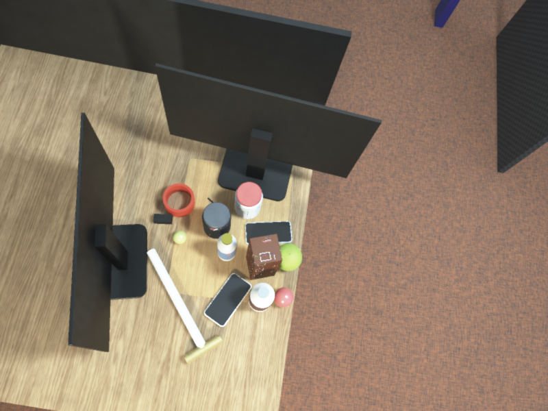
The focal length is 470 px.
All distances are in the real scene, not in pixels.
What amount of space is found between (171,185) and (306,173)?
0.432m

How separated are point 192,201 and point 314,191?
2.971 feet

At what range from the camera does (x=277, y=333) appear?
1.357 metres

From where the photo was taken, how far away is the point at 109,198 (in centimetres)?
130.0

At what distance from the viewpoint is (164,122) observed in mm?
1543

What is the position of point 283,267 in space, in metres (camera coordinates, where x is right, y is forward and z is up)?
(0.027, 1.368, -0.180)

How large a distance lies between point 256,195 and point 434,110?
1.450 metres

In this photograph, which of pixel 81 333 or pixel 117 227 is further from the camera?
pixel 117 227

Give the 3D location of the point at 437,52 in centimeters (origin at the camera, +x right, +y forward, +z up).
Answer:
(88.1, 254.7, 82.6)

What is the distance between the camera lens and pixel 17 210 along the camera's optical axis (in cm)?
139.9

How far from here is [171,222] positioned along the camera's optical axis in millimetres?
1416

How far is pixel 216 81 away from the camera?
1.090 metres

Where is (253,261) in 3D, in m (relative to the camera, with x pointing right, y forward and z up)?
(-0.052, 1.212, -0.143)

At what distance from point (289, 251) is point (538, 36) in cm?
170.7

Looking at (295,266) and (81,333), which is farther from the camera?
(295,266)

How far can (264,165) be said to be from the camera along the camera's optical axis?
1390 millimetres

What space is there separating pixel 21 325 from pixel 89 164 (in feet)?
1.752

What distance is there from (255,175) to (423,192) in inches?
43.34

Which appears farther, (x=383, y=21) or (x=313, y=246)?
(x=383, y=21)

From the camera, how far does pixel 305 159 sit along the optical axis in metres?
1.358

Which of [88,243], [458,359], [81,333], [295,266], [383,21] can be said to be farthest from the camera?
[383,21]

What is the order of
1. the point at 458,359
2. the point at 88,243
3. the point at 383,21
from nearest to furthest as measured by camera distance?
the point at 88,243
the point at 458,359
the point at 383,21

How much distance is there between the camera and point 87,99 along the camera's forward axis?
1543mm
